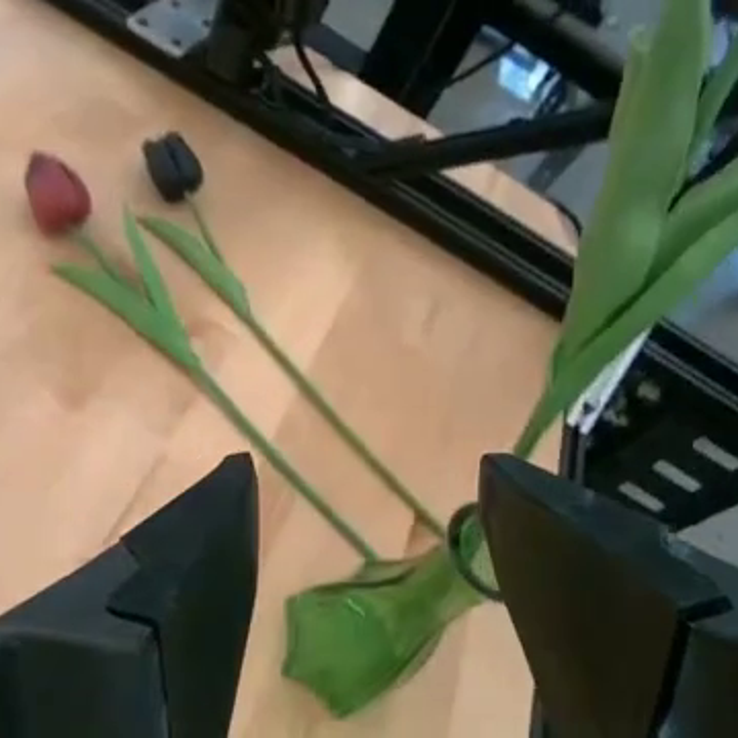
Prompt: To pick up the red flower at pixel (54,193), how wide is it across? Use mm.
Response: 34 millimetres

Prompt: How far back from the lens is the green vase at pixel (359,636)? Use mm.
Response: 304 millimetres

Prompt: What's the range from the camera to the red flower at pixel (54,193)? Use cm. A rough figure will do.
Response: 38 centimetres

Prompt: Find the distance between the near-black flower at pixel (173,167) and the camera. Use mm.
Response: 445 millimetres

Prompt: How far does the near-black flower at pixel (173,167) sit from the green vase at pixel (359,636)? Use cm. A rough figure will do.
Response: 32 centimetres

